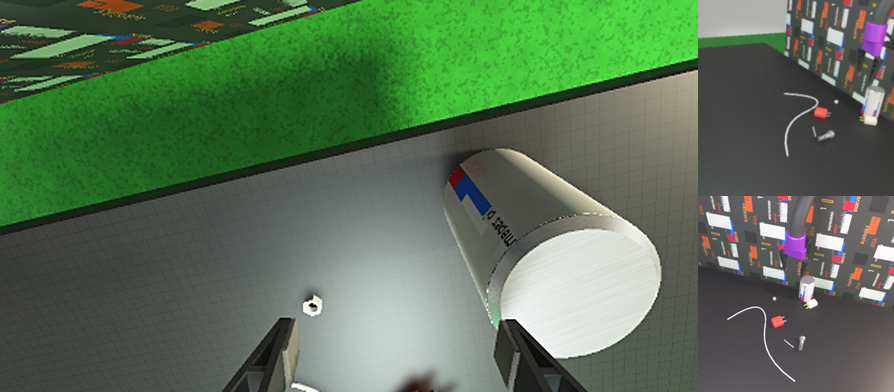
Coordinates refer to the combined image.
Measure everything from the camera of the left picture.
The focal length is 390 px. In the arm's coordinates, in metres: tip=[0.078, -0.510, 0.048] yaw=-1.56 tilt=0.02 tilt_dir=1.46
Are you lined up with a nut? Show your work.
Nut: pixel (312, 309)
Where the gripper would land: (388, 211)
Offset right in the picture ~ -0.057 m
Offset up in the picture ~ -0.080 m
Picture right, in the arm's axes = (cos(yaw), sin(yaw)) = (cos(-1.56), sin(-1.56)) = (0.011, -1.000)
Picture up, in the arm's axes = (-sin(yaw), cos(yaw)) = (1.000, 0.011)
Move = offset right * picture right + offset up * picture up = -0.057 * (0.011, -1.000) + (-0.080) * (1.000, 0.011) = (-0.081, 0.056) m
Target = tip + move = (0.078, -0.510) + (-0.081, 0.056) = (-0.003, -0.454) m
Length of the move = sqrt((-0.081)**2 + 0.056**2) = 0.098 m
Lined up (within 0.02 m)? 0.098 >= 0.02, so no
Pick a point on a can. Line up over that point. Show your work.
Can: pixel (550, 254)
Where the gripper would land: (388, 211)
Offset right in the picture ~ 0.056 m
Offset up in the picture ~ 0.031 m (measured in the arm's xy plane; from this camera angle, the point appears below the landing spot)
Picture right, in the arm's axes = (cos(yaw), sin(yaw)) = (cos(-1.56), sin(-1.56)) = (0.011, -1.000)
Picture up, in the arm's axes = (-sin(yaw), cos(yaw)) = (1.000, 0.011)
Move = offset right * picture right + offset up * picture up = 0.056 * (0.011, -1.000) + 0.031 * (1.000, 0.011) = (0.032, -0.056) m
Target = tip + move = (0.078, -0.510) + (0.032, -0.056) = (0.110, -0.566) m
Length of the move = sqrt(0.032**2 + (-0.056)**2) = 0.064 m
Lined up before moving (within 0.02 m)? 0.064 >= 0.02, so no
